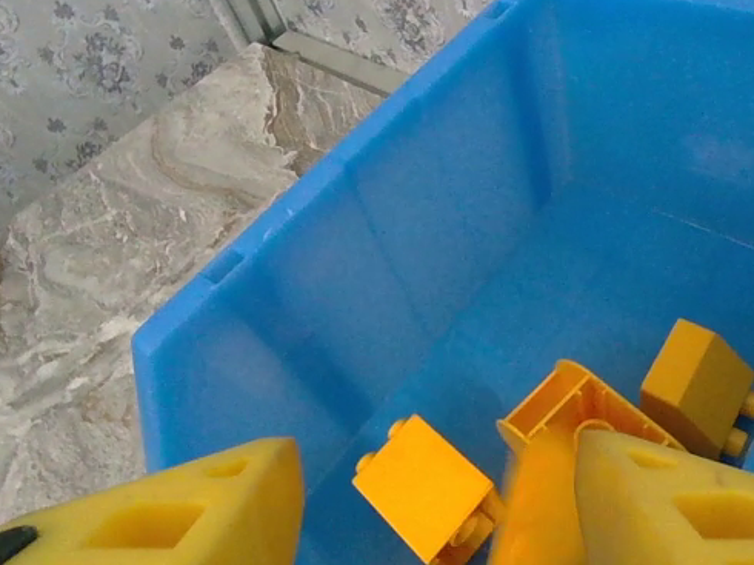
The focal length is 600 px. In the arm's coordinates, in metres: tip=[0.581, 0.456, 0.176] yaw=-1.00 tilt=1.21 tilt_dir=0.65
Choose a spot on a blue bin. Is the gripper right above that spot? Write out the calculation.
Blue bin: pixel (631, 154)
Where the gripper would land: below the image
Gap right in the image ≈ 0.070 m
Gap up in the image ≈ 0.170 m
Image right, in the arm's axes = (cos(yaw), sin(yaw)) = (cos(-1.00), sin(-1.00)) = (0.540, -0.841)
Image up, in the arm's axes = (-sin(yaw), cos(yaw)) = (0.841, 0.540)
Move = gap right × image right + gap up × image up = 0.070 × (0.540, -0.841) + 0.170 × (0.841, 0.540) = (0.181, 0.033) m
Goal = tip + move = (0.581, 0.456) + (0.181, 0.033) = (0.762, 0.489) m
Length of the move = √(0.181² + 0.033²) = 0.184 m
Lined up (within 0.02 m)? 0.184 ≥ 0.02, so no
